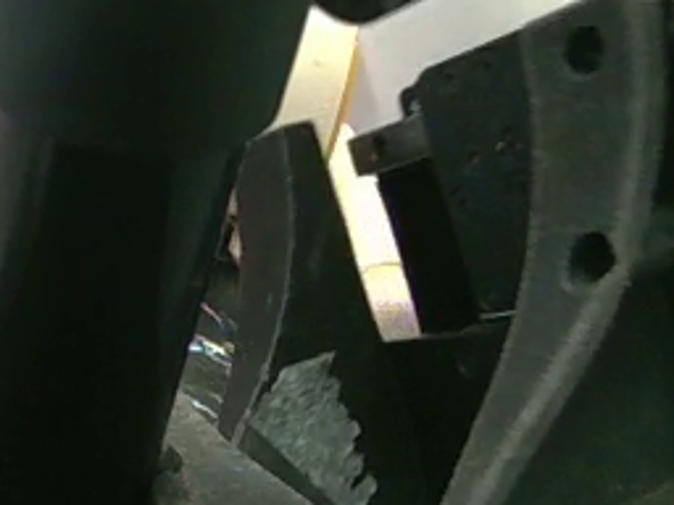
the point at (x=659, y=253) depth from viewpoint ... 184 mm.
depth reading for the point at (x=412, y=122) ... 239 mm.
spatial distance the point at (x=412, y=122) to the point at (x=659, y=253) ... 69 mm.
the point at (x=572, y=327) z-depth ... 176 mm.
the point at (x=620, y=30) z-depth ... 182 mm.
